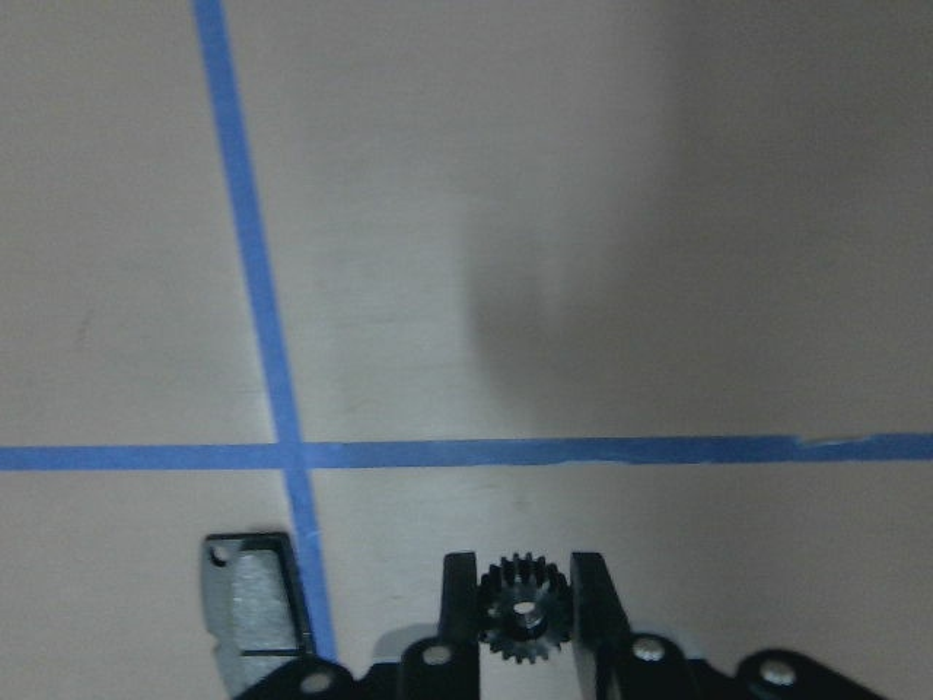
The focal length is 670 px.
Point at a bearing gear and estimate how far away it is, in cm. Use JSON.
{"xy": [526, 608], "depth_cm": 15.2}
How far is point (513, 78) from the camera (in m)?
0.202
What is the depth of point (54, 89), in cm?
21.4
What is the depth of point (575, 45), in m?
0.198
